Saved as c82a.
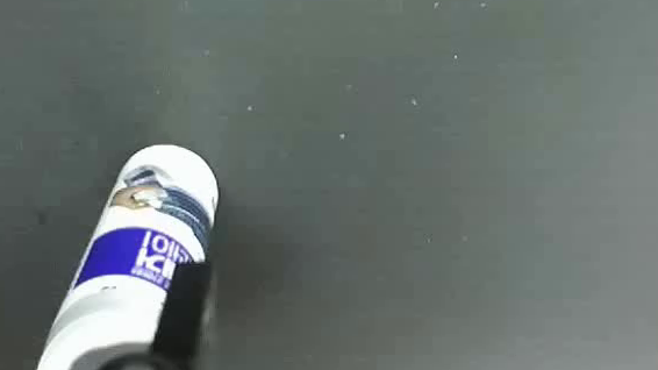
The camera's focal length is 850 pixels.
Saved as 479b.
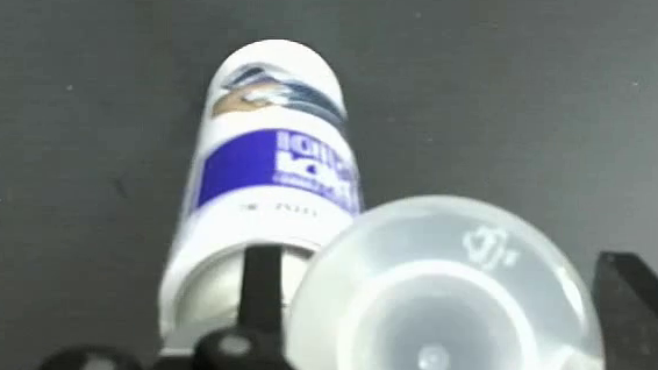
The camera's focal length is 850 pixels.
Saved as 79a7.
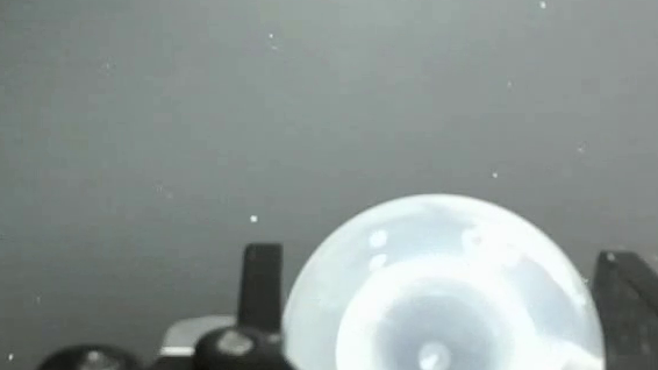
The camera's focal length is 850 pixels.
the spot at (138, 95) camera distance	35.0 centimeters
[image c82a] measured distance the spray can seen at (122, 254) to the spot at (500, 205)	24.6 centimeters
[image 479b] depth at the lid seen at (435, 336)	16.5 centimeters
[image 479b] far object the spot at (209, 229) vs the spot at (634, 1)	The spot at (634, 1)
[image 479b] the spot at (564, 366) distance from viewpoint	16.2 centimeters
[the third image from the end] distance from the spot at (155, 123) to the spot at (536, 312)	27.7 centimeters
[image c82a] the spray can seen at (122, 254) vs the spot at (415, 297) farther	The spot at (415, 297)
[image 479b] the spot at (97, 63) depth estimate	37.5 centimeters
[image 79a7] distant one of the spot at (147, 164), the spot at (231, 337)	The spot at (147, 164)
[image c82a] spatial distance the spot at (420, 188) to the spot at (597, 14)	14.0 centimeters
